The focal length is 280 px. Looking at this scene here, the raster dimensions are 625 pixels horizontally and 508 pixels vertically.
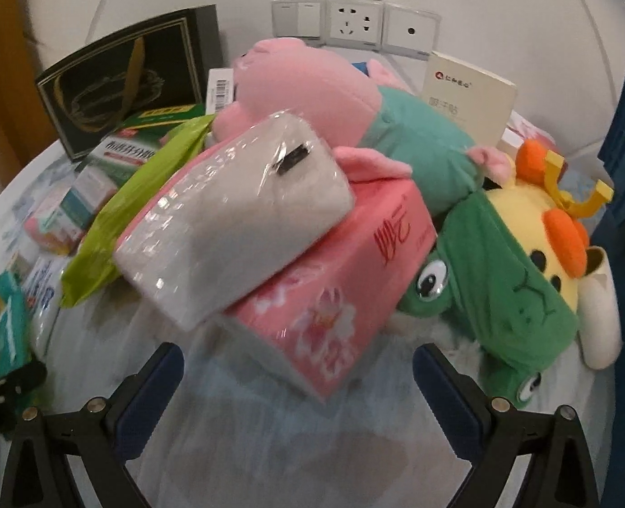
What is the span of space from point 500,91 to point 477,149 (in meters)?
0.071

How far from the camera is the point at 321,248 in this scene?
115mm

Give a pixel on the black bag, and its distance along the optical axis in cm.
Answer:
(124, 78), 24.3 cm

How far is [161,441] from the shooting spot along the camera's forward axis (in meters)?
0.125

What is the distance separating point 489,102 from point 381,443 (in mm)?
245

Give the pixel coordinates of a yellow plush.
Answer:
(543, 227)

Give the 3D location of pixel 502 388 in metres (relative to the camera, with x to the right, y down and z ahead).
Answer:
(0.121, 0.082, 0.130)

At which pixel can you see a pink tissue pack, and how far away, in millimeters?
(340, 281), 109 millimeters

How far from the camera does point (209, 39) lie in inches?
10.40

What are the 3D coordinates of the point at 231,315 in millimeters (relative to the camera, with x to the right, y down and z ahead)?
(-32, 24, 107)

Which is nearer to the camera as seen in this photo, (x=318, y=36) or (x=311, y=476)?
(x=311, y=476)

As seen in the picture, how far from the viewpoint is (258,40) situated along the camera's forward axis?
1.147 feet

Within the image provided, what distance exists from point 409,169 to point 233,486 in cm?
20.4

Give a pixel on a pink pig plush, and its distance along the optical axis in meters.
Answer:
(304, 91), 0.129 meters

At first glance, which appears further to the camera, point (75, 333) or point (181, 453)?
point (75, 333)

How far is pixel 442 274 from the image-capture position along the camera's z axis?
0.457ft

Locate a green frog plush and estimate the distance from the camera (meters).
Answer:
(498, 267), 0.121 meters

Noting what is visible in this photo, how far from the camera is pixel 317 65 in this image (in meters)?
0.130

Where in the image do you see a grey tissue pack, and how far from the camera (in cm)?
(237, 222), 9.7 cm

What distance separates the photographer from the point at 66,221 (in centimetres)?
17.8

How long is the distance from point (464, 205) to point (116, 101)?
41.4cm

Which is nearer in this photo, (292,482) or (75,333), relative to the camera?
(292,482)

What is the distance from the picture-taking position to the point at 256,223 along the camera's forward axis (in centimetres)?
9.9
